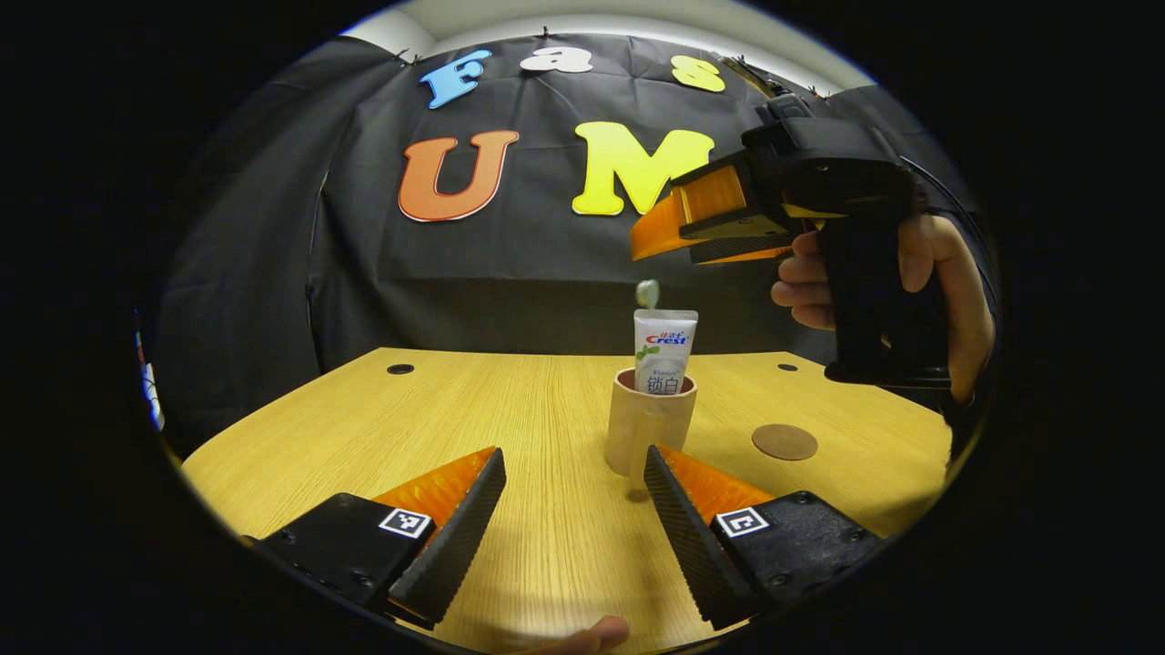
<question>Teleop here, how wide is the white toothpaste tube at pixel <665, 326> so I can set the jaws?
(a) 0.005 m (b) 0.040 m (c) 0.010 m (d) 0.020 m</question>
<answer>b</answer>
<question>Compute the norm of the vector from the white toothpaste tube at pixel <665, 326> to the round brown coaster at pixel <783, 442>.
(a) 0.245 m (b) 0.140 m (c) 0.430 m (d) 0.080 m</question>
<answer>a</answer>
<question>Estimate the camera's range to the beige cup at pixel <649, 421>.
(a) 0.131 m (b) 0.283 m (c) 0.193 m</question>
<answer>c</answer>
